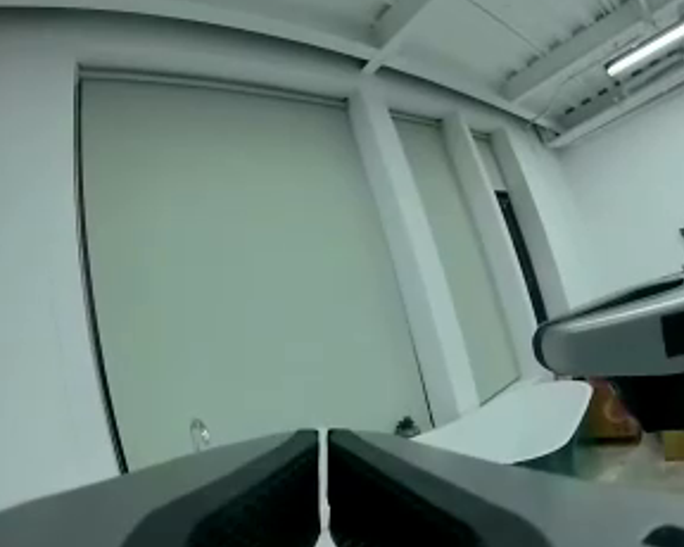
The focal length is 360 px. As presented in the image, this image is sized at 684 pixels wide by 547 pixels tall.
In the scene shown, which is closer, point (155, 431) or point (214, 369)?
point (155, 431)

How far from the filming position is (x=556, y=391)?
1.784 metres

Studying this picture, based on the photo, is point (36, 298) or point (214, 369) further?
point (214, 369)

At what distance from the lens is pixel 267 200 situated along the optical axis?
1677mm

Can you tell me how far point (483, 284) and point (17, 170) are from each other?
273.6 cm

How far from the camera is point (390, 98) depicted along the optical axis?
230.7 centimetres

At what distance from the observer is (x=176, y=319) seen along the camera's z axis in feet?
4.249

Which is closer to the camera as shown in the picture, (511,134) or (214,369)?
(214,369)

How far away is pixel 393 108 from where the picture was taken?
2440 millimetres

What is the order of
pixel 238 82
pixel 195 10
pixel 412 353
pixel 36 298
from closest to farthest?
pixel 36 298 → pixel 195 10 → pixel 238 82 → pixel 412 353

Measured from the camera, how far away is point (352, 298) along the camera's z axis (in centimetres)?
183.4

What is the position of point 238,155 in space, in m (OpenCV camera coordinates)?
(-0.500, -0.573, 1.646)

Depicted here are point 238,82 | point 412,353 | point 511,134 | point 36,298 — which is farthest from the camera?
point 511,134

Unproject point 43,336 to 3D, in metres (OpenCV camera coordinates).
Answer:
(-0.915, 0.201, 0.898)

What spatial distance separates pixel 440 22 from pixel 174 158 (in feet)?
6.236

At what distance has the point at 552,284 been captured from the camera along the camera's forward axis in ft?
10.051

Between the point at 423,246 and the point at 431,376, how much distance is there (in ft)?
2.457

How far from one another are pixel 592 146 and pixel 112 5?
480.4 centimetres

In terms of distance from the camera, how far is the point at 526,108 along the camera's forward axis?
3.240 metres

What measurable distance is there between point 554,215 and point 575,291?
2.586ft

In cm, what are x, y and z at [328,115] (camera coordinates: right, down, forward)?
(-7.5, -97.6, 209.5)

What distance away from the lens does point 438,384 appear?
194.9cm

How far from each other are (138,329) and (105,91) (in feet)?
3.531
